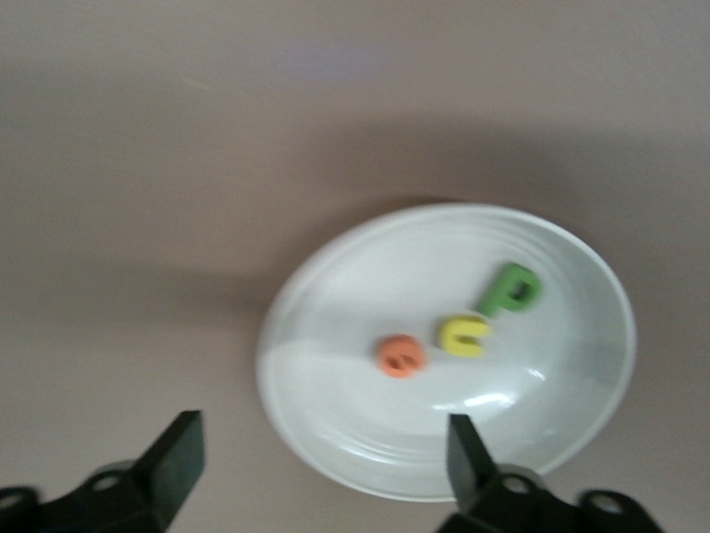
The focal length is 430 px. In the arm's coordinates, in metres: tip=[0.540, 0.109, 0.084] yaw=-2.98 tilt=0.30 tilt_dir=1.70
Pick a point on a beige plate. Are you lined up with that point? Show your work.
Beige plate: pixel (366, 255)
Going straight down, the gripper lands at: (337, 318)
Gap right in the picture ≈ 0.016 m
Gap up in the picture ≈ 0.038 m
Picture right, in the arm's axes = (cos(yaw), sin(yaw)) = (cos(-2.98), sin(-2.98)) = (-0.987, -0.161)
Picture up, in the arm's axes = (-sin(yaw), cos(yaw)) = (0.161, -0.987)
Move = gap right · picture right + gap up · picture up = 0.016 · (-0.987, -0.161) + 0.038 · (0.161, -0.987) = (-0.010, -0.040) m
Goal = tip + move = (0.540, 0.109) + (-0.010, -0.040) = (0.530, 0.069) m
Length of the move = √((-0.010)² + (-0.040)²) = 0.041 m
Lined up (within 0.02 m)? 0.041 ≥ 0.02, so no
